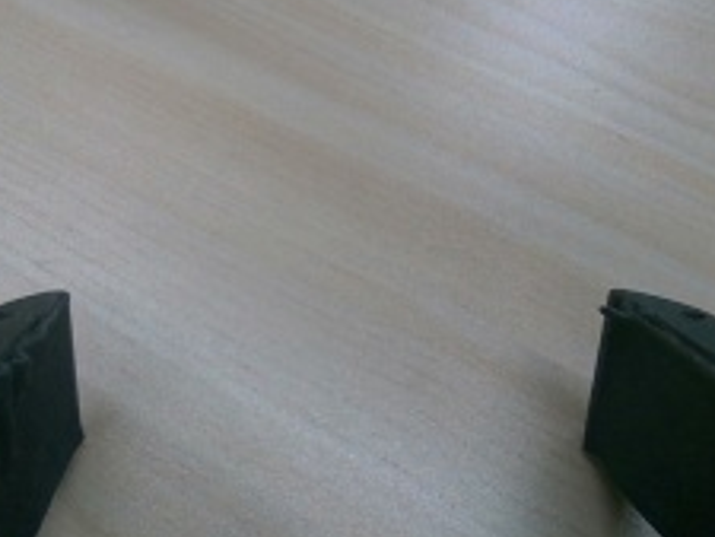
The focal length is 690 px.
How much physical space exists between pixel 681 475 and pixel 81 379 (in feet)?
0.271

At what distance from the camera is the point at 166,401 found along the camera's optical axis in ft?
0.342

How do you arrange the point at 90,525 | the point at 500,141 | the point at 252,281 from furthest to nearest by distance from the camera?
1. the point at 500,141
2. the point at 252,281
3. the point at 90,525

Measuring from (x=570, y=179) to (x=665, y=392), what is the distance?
6.3 cm

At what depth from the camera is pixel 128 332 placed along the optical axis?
0.358ft

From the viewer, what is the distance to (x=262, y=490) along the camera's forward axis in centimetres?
10.0

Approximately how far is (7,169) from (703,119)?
135 mm

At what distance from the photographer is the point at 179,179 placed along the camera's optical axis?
0.125 metres

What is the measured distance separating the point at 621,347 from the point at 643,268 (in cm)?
4.5

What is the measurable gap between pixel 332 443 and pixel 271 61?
0.260ft

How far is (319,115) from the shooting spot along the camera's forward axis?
0.445 feet

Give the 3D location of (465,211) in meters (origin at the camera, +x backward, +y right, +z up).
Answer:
(-0.128, 0.019, 0.010)

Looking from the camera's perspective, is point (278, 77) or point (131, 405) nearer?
point (131, 405)

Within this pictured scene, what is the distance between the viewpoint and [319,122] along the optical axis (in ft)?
0.442

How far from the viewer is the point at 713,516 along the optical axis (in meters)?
0.074

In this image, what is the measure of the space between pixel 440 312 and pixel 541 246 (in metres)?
0.023

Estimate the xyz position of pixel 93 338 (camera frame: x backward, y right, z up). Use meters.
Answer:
(-0.108, -0.043, -0.011)

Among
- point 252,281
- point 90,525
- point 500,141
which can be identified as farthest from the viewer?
point 500,141

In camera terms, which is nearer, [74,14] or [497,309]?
[497,309]

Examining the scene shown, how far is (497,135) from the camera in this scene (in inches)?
5.43

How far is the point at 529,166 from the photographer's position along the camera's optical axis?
13.5 centimetres

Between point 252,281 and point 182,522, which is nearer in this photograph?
point 182,522

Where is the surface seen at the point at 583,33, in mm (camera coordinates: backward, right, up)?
(-155, 47, 50)
